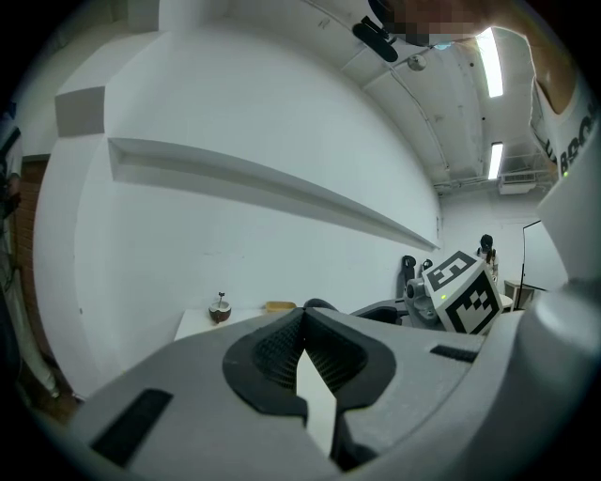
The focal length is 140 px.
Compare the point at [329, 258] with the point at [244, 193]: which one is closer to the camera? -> The point at [244, 193].
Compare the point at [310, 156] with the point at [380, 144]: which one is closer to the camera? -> The point at [310, 156].
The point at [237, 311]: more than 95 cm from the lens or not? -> No.
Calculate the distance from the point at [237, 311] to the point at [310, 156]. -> Roughly 99.4 cm.
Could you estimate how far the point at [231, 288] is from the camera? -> Roughly 69.8 cm.
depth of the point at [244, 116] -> Roughly 58.0 cm.
